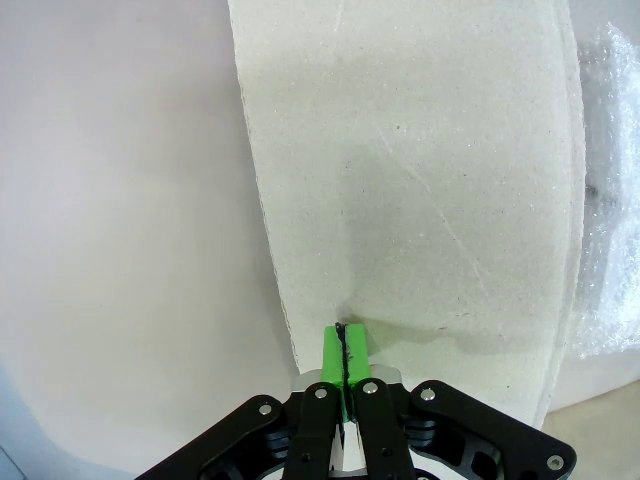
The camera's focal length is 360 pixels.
* **camera depth of the spot at (x=229, y=265):** 216 millimeters
* **sensor-to-spot at (x=394, y=340) distance:** 157 millimeters
* **the spot at (x=46, y=29) distance to camera:** 167 millimeters
